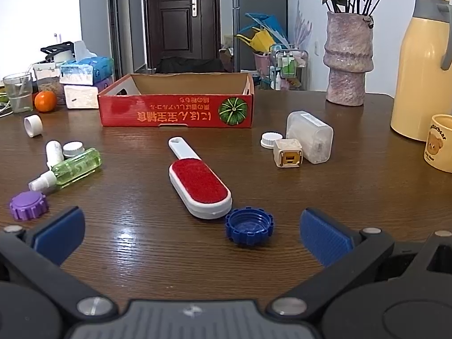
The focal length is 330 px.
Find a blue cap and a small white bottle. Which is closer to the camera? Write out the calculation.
Blue cap: at (248, 225), depth ≈ 36.3 cm
Small white bottle: at (54, 152), depth ≈ 53.5 cm
Compare the depths: 36.3 < 53.5
Closer: blue cap
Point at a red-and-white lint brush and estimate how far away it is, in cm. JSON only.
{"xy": [198, 179], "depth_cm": 43.3}
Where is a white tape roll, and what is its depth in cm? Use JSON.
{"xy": [33, 125], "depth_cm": 65.7}
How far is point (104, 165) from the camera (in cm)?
54.1
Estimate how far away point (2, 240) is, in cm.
7.5
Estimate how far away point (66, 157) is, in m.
0.572
